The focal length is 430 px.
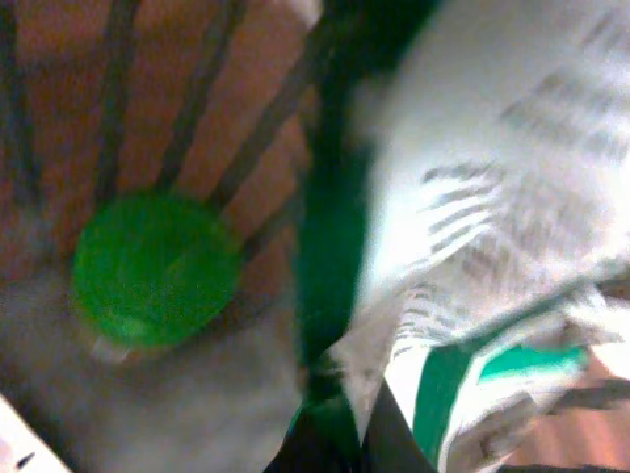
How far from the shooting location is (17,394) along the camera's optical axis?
207 millimetres

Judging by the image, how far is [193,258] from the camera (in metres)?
0.19

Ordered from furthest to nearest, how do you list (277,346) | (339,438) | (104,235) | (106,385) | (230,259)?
(277,346) → (106,385) → (230,259) → (104,235) → (339,438)

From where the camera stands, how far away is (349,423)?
69 mm

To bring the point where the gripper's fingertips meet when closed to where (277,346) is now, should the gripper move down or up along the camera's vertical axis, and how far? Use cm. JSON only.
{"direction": "down", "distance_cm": 3.5}

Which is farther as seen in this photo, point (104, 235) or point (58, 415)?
point (58, 415)

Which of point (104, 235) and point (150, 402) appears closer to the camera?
point (104, 235)

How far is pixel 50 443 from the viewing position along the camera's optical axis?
0.670 ft

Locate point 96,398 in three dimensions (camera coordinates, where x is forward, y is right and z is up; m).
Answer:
(0.219, -0.107, -0.080)

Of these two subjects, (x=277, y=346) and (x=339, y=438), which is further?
(x=277, y=346)

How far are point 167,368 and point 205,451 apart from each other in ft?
0.16

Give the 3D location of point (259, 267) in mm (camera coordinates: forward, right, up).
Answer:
(252, -32, -18)

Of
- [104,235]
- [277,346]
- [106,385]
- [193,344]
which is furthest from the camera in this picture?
[277,346]

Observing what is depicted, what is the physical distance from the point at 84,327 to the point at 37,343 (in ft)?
0.07

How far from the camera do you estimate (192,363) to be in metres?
0.24

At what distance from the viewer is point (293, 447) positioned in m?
0.06

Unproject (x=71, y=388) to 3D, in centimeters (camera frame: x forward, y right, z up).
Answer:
(21.6, -11.7, -7.3)

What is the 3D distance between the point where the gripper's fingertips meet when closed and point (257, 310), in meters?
0.18

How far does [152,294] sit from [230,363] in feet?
0.30

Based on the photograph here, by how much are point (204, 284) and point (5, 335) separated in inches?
4.01

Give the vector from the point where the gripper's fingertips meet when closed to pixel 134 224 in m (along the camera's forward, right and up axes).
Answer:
(0.091, -0.083, 0.039)

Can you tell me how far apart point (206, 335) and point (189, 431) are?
5.1cm

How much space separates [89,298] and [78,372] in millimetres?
71

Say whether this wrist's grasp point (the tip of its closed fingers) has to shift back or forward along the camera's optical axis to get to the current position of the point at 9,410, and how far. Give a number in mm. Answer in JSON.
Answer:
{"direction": "forward", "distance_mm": 93}

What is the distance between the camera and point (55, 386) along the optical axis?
0.21 meters

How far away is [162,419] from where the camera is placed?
22.8cm

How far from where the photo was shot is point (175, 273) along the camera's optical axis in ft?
0.61
